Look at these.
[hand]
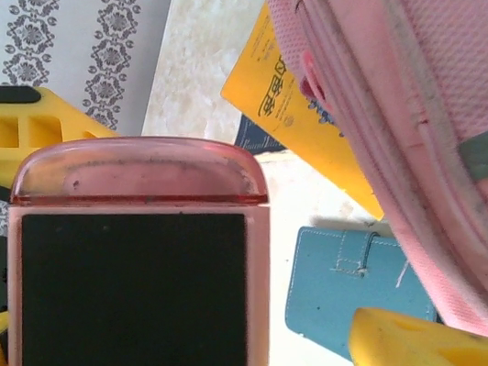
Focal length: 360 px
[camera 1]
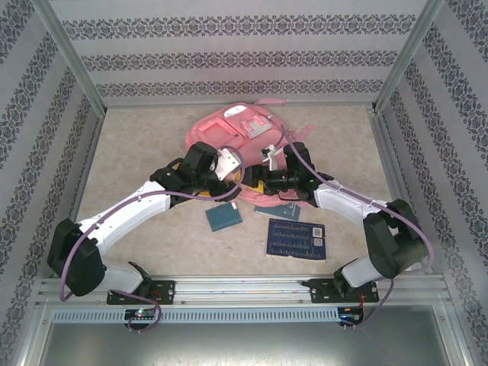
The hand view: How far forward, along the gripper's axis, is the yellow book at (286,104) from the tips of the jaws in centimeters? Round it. That'd be 21 centimetres.
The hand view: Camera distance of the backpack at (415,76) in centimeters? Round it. The backpack at (415,76) sits about 10 centimetres away.
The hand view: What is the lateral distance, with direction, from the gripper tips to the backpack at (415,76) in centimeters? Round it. Probably 6 centimetres to the right.
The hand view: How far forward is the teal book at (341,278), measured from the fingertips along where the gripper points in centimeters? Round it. 11 centimetres in the pointing direction.
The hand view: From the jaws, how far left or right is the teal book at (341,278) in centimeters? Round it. Should be 9 centimetres to the right.
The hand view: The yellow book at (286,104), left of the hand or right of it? My answer: right.
